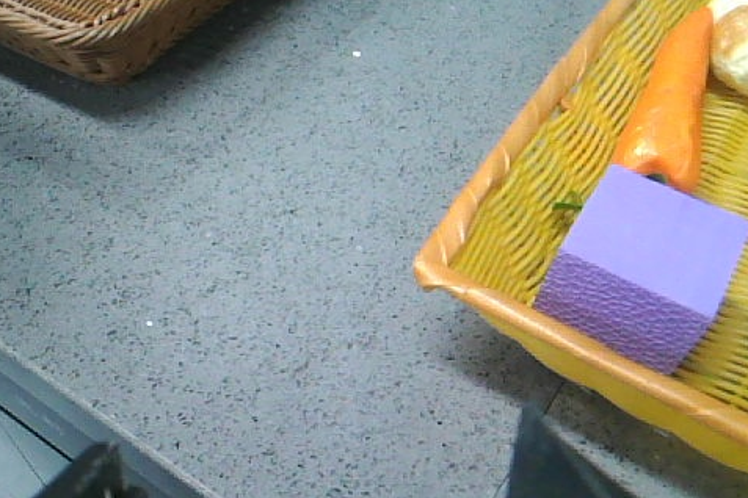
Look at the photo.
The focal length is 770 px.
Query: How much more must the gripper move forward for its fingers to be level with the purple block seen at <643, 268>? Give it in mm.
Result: 180
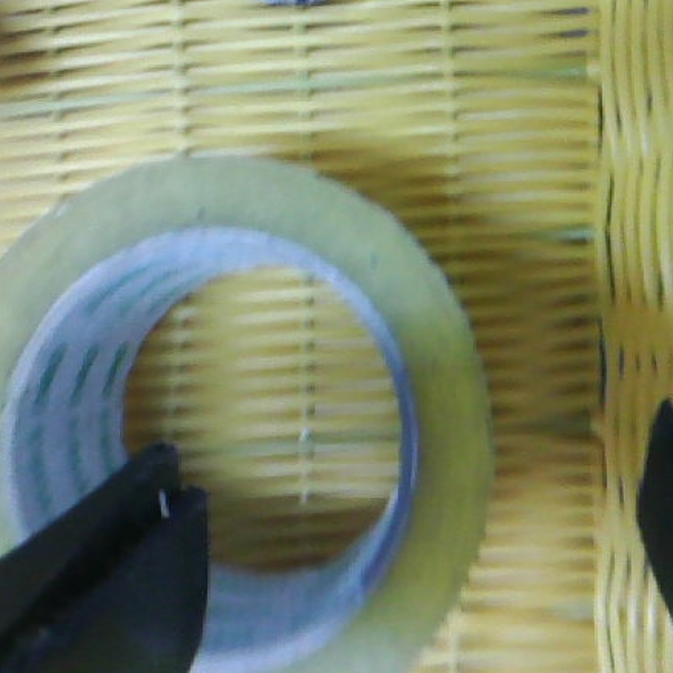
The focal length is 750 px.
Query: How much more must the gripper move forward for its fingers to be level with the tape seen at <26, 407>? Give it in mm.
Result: 35
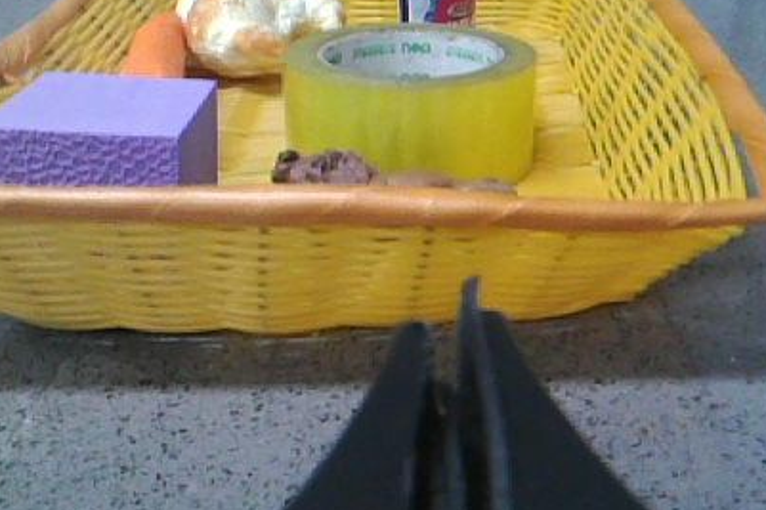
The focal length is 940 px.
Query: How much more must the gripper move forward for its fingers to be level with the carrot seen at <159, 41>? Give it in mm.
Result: 347
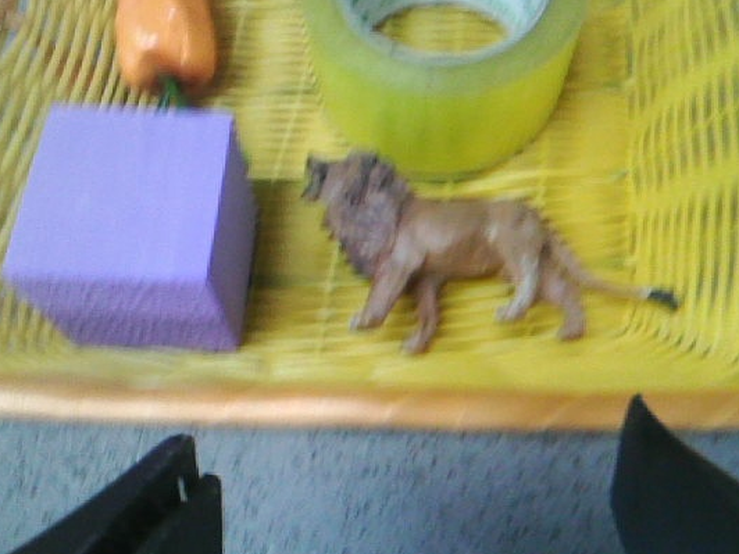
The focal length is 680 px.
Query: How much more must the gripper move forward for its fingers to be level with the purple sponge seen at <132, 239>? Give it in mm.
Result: 102
